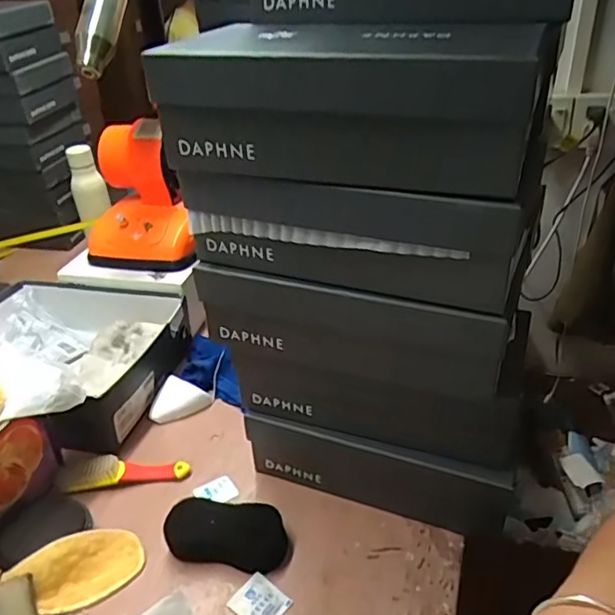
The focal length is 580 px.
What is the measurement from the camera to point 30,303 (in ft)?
3.154

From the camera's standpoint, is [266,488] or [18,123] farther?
[18,123]

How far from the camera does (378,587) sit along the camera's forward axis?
1.925 feet

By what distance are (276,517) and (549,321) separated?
0.808 meters

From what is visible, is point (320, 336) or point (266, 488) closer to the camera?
point (320, 336)

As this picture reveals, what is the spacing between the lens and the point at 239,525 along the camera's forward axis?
0.620 metres

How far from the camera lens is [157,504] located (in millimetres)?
692

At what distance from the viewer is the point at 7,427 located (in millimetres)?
609

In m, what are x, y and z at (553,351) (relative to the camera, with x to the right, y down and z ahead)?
(0.534, 0.095, 1.255)

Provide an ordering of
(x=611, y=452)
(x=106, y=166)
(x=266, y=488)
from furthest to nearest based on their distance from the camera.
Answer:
(x=611, y=452) > (x=106, y=166) > (x=266, y=488)

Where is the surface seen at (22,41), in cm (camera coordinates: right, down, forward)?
(-50.9, -47.6, 103.2)

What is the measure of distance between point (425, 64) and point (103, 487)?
585 millimetres

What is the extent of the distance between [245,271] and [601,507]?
84.7cm

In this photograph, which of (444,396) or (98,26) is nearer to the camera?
(444,396)

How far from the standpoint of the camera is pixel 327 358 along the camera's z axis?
22.02 inches

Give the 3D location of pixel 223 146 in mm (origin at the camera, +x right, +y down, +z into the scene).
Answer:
(-70, -133, 477)

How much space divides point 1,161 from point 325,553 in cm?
97.9

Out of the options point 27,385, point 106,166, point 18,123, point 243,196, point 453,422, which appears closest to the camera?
point 243,196

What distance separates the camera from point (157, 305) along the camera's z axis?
0.915m

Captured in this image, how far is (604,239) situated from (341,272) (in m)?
0.812

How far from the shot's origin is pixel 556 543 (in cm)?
92.3

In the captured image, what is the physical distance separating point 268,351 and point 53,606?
32.9cm

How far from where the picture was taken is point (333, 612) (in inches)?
22.33
